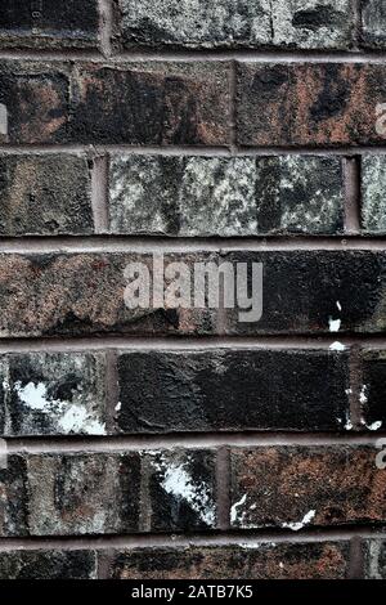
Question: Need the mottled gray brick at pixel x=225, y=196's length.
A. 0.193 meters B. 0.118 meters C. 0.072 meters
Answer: A

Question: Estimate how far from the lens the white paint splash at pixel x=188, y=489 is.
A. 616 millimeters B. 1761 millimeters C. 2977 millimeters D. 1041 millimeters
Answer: D

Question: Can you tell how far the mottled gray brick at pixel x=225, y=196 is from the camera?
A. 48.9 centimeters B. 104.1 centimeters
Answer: B

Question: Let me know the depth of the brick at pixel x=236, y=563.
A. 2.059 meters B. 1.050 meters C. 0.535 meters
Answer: B

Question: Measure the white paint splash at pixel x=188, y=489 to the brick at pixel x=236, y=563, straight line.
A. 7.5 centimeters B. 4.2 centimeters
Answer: A

